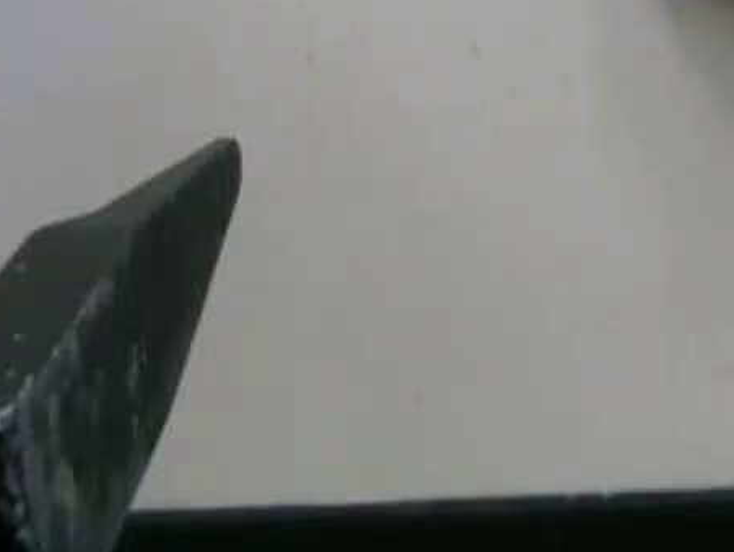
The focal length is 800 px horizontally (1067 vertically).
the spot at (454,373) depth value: 613 millimeters
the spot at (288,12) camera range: 531 millimeters
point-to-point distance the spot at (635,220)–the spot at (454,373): 163 millimeters
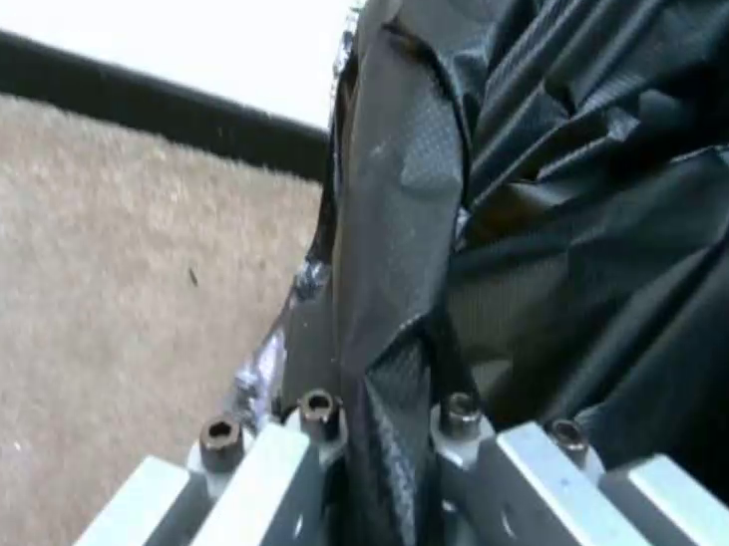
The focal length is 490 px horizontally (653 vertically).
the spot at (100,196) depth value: 460 millimeters
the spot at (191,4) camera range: 467 millimeters
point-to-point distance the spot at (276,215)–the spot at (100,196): 182 millimeters
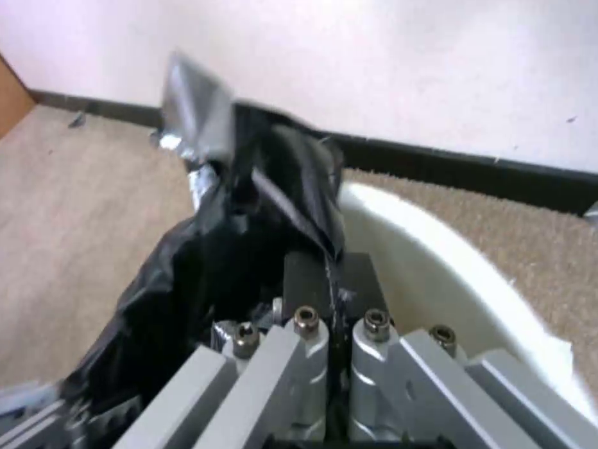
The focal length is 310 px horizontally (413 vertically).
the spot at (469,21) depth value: 380 millimeters
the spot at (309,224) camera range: 126 millimeters
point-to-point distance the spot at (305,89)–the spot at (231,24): 156 millimeters
